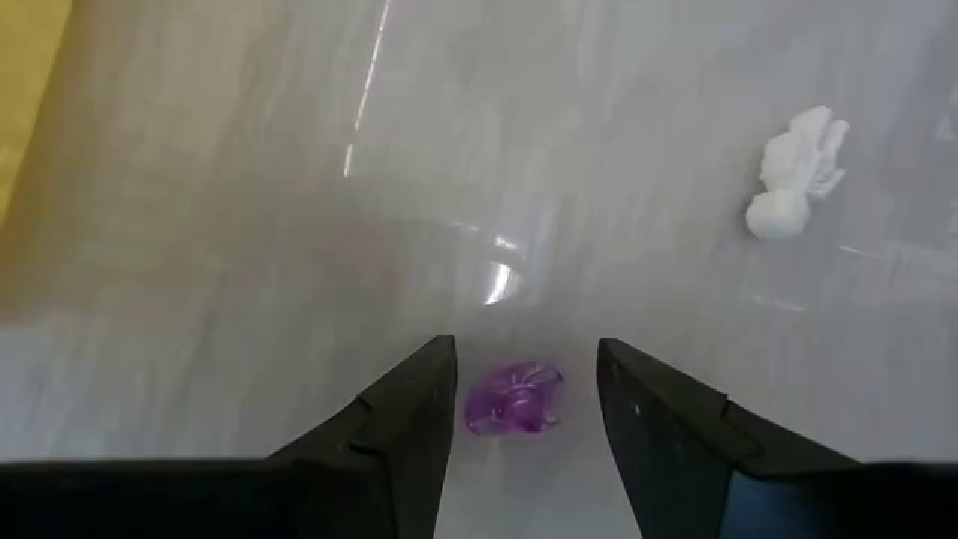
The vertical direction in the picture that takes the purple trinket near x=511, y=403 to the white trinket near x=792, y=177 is up.
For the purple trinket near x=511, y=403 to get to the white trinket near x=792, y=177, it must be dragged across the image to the right.
